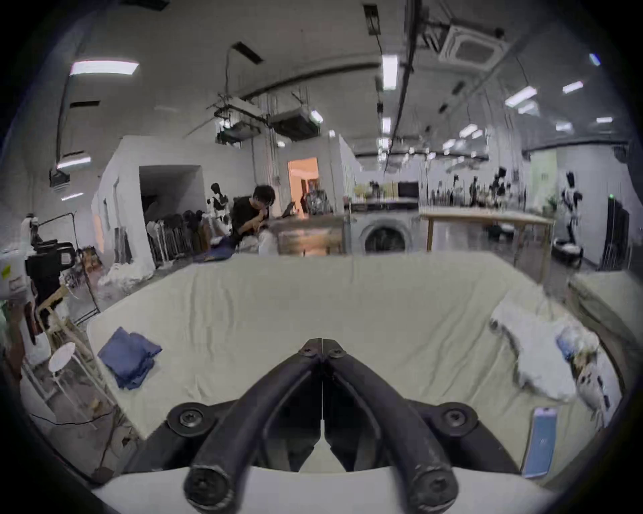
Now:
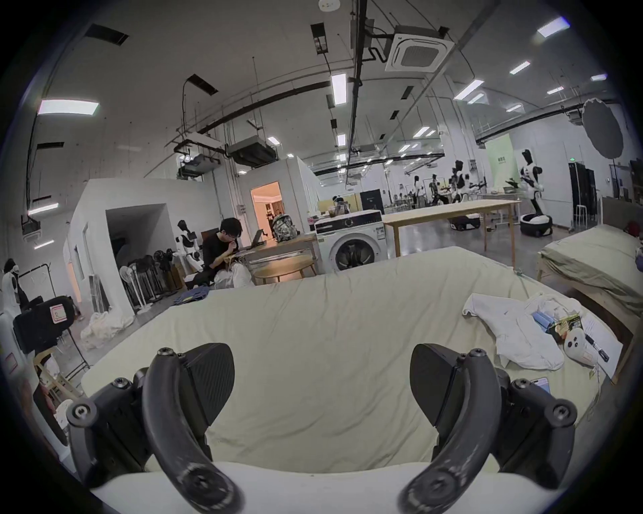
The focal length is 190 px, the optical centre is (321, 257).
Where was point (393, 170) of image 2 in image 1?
[434, 165]
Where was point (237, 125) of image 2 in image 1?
[281, 96]
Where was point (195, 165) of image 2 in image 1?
[235, 131]
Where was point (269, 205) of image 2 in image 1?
[305, 181]
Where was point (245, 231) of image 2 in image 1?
[277, 202]
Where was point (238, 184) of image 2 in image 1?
[276, 155]
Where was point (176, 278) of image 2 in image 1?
[203, 239]
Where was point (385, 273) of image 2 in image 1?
[416, 264]
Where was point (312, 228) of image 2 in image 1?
[347, 207]
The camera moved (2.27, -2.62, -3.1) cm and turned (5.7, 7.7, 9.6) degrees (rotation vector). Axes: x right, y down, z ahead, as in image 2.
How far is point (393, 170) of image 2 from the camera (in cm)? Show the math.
Match in image 1: (434, 165)
Lens distortion: too large to triangulate
Depth by eye ≈ 727.5 cm
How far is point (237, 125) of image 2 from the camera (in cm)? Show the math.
Match in image 1: (281, 96)
Lens distortion: too large to triangulate
Depth by eye ≈ 569.5 cm
